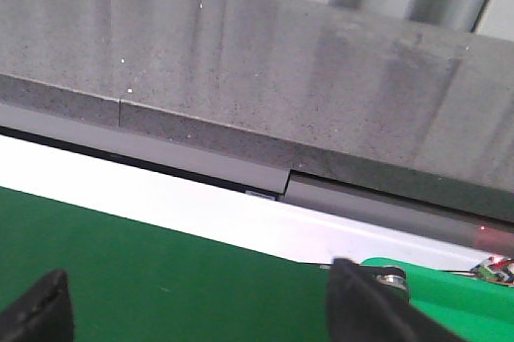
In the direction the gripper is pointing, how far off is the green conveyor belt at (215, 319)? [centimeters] 20.7 centimeters
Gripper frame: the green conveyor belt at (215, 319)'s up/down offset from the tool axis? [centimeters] Down 16.7 centimeters
